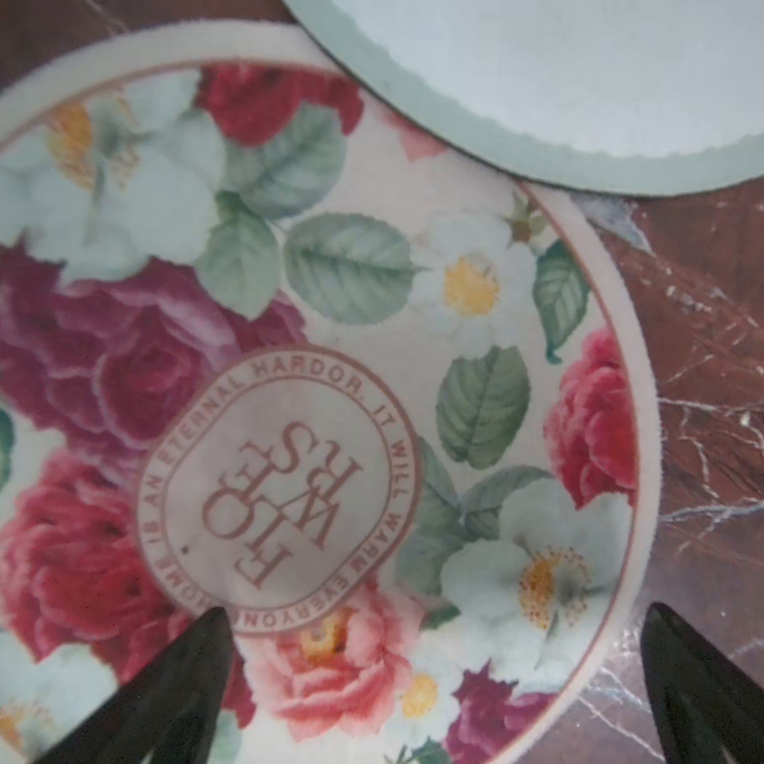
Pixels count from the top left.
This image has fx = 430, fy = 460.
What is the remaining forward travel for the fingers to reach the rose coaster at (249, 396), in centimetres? 2.2
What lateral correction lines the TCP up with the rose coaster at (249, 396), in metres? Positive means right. -0.042
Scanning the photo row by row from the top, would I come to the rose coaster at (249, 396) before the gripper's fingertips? yes
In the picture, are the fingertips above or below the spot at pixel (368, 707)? above
